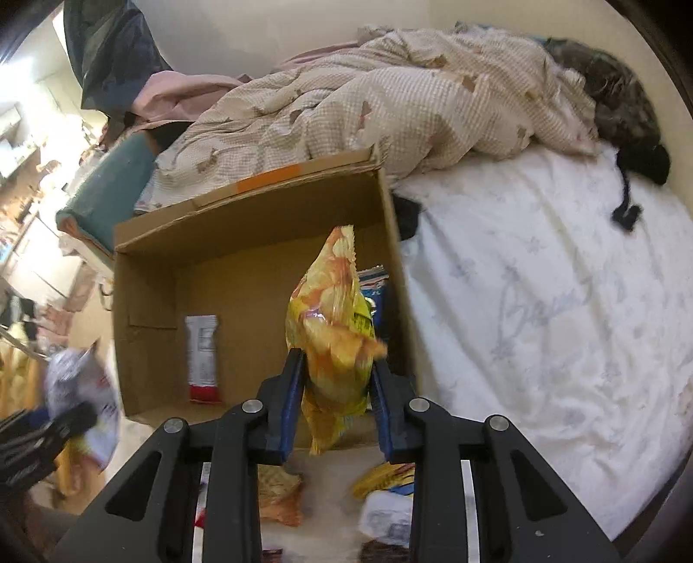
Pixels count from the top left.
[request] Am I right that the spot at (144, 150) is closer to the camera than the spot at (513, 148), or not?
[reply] No.
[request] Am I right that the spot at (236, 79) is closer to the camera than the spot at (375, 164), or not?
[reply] No.
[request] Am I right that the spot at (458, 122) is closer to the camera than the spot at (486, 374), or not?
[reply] No.
